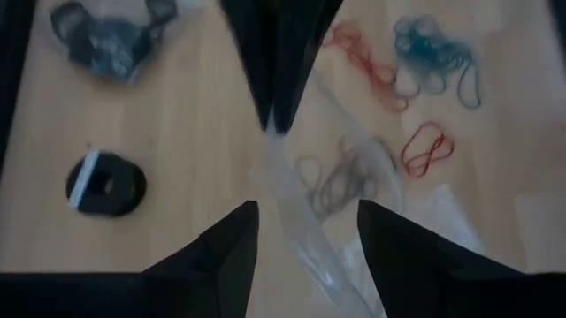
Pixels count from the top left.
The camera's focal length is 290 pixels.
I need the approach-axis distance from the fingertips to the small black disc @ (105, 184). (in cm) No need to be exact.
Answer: 18
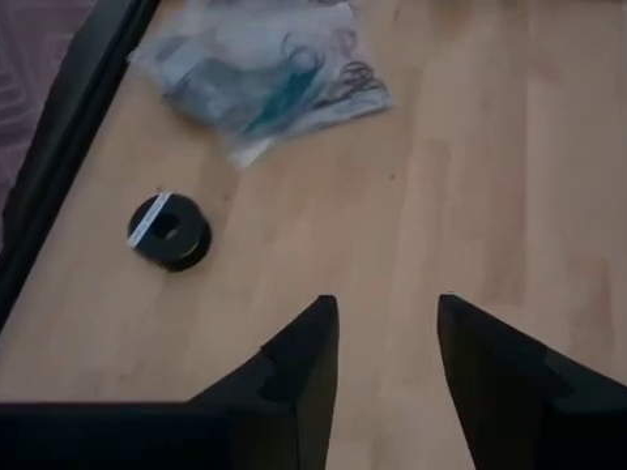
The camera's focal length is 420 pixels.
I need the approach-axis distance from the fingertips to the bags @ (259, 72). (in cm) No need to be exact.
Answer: 41
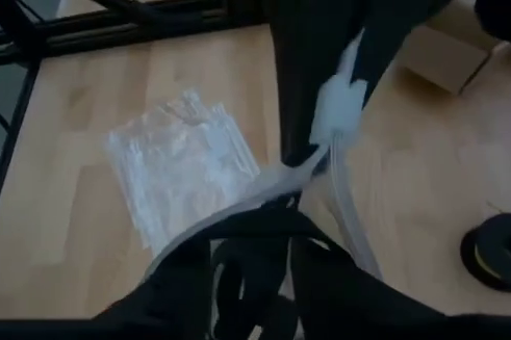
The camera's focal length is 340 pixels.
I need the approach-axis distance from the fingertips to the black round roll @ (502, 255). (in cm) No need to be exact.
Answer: 16
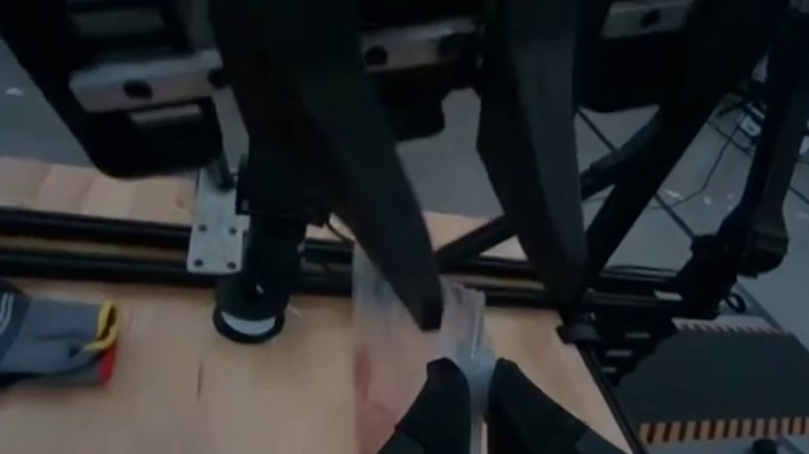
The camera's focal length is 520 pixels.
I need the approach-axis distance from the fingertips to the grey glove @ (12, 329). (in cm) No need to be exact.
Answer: 27
